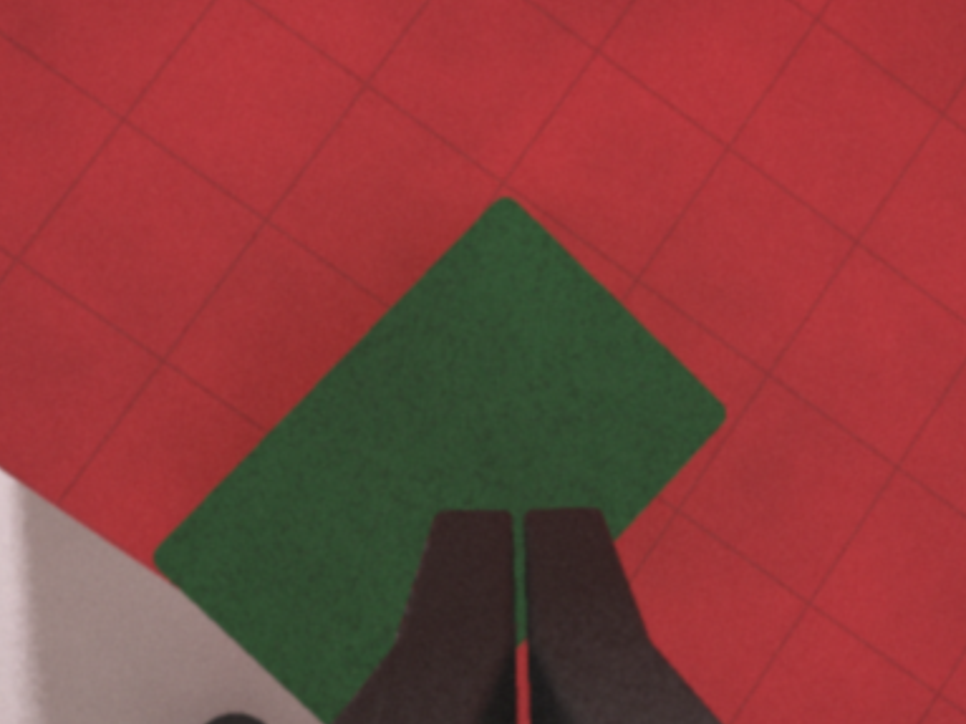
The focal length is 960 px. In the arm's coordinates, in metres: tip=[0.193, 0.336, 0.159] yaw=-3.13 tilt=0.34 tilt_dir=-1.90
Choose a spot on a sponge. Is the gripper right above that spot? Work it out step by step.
Sponge: pixel (432, 432)
Spot straight below the gripper: (467, 470)
Gap right in the picture: about -0.007 m
Gap up in the picture: about 0.008 m
Picture right, in the arm's axes = (cos(yaw), sin(yaw)) = (cos(-3.13), sin(-3.13)) = (-1.000, -0.012)
Picture up, in the arm's axes = (-sin(yaw), cos(yaw)) = (0.012, -1.000)
Move = gap right * picture right + gap up * picture up = -0.007 * (-1.000, -0.012) + 0.008 * (0.012, -1.000) = (0.007, -0.008) m
Target = tip + move = (0.193, 0.336) + (0.007, -0.008) = (0.200, 0.328) m
Length of the move = sqrt(0.007^2 + (-0.008)^2) = 0.011 m
Lined up (within 0.02 m)? 0.011 < 0.02, so yes
